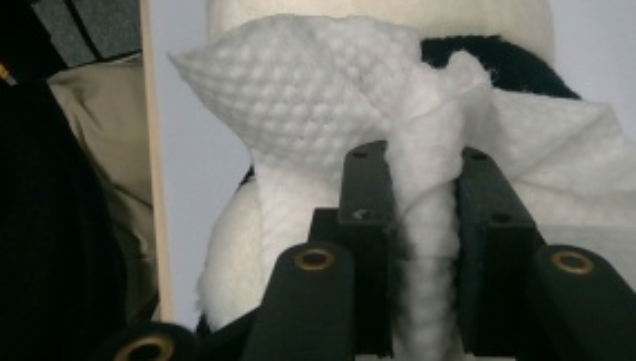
- closest to cam between the wipe at (x=340, y=90) and the surface at (x=505, y=348)?
- Looking at the wipe at (x=340, y=90) and the surface at (x=505, y=348), what sits nearer the lens is the surface at (x=505, y=348).
- Kindly provide the distance between the surface at (x=409, y=36) and the wipe at (x=340, y=90). Roughly is fine.
- The surface at (x=409, y=36) and the wipe at (x=340, y=90) are 2 cm apart.
- Say which is more distant from the camera: the surface at (x=358, y=65) or the surface at (x=152, y=45).
- As for the surface at (x=358, y=65) and the surface at (x=152, y=45), the farther away is the surface at (x=152, y=45).
- Is the surface at (x=409, y=36) more remote from the camera than the surface at (x=143, y=232)? Reply YES or NO.
- NO.
